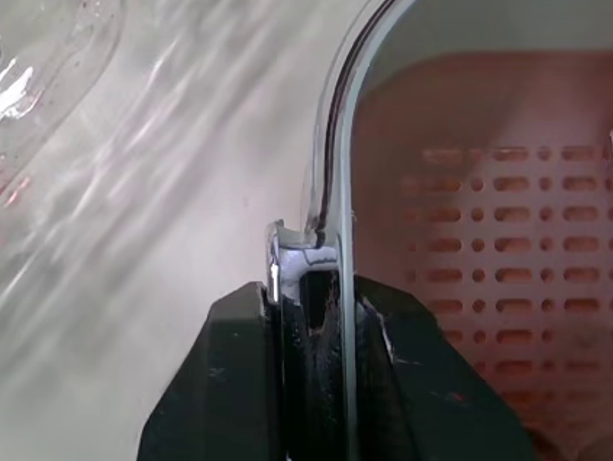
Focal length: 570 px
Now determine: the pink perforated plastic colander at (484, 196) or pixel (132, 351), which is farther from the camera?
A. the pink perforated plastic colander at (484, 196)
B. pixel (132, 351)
B. pixel (132, 351)
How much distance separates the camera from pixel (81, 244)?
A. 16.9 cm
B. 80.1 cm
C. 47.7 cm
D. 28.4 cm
A. 16.9 cm
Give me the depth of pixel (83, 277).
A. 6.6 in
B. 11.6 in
A. 6.6 in
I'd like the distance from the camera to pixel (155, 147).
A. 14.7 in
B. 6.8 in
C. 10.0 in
B. 6.8 in
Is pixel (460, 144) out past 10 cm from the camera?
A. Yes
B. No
A. Yes
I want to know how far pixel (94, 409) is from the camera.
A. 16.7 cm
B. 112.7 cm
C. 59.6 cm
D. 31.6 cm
A. 16.7 cm
